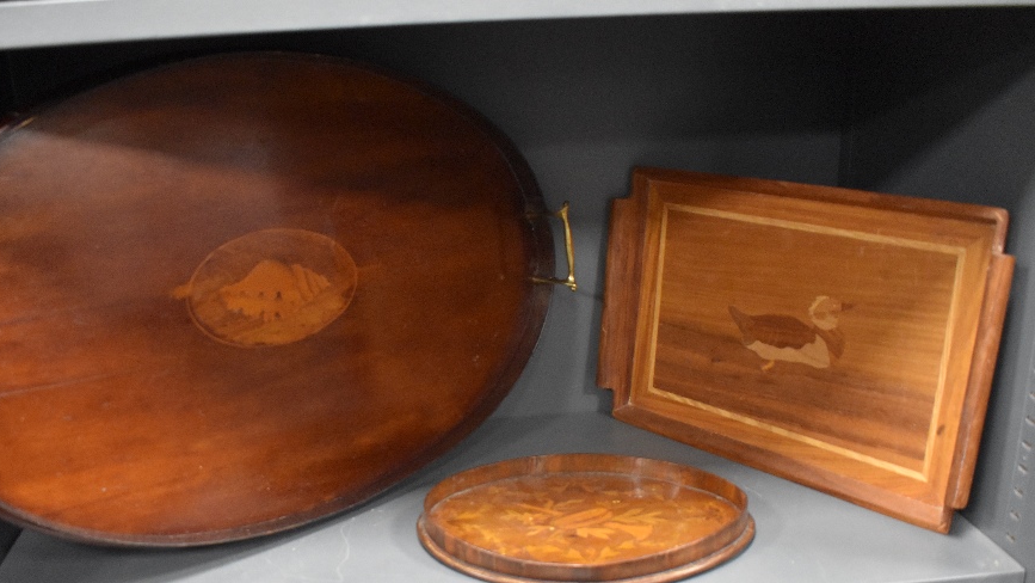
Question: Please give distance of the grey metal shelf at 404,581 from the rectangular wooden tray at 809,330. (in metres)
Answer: 0.45

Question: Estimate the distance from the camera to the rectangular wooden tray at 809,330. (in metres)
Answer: 1.33

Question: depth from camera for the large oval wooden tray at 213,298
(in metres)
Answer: 1.20

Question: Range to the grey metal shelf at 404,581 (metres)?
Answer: 1.22

